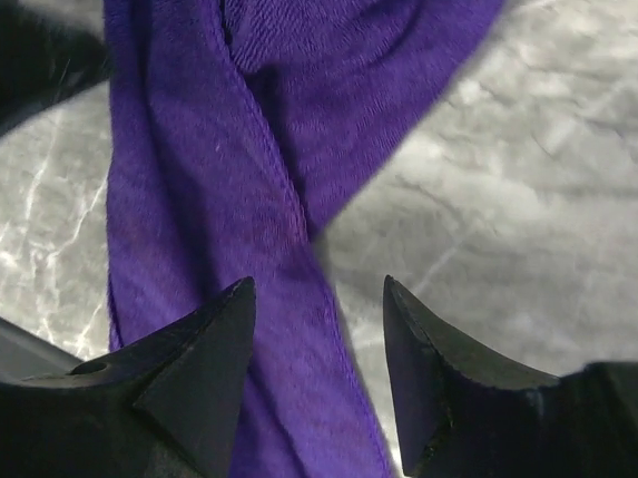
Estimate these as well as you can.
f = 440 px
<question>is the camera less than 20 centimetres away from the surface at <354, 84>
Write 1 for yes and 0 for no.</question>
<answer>1</answer>
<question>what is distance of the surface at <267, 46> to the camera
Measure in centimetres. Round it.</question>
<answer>13 centimetres</answer>
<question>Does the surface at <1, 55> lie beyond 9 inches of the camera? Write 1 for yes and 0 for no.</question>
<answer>0</answer>
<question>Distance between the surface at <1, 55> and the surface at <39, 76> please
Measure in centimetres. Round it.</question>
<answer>1 centimetre</answer>
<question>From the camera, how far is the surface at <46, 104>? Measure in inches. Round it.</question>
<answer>5 inches</answer>
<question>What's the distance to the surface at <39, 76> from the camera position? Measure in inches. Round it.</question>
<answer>4 inches</answer>
